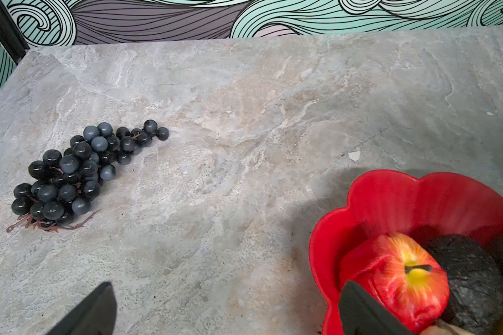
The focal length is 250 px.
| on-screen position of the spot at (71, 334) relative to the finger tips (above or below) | below |
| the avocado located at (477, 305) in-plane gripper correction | 195 mm right / 102 mm down |
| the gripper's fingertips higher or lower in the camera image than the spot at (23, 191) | lower |
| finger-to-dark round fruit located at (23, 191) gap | 290 mm |
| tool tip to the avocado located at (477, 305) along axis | 60 mm |
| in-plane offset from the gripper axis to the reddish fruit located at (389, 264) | 124 mm right / 72 mm down |
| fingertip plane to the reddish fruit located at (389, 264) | 70 mm |
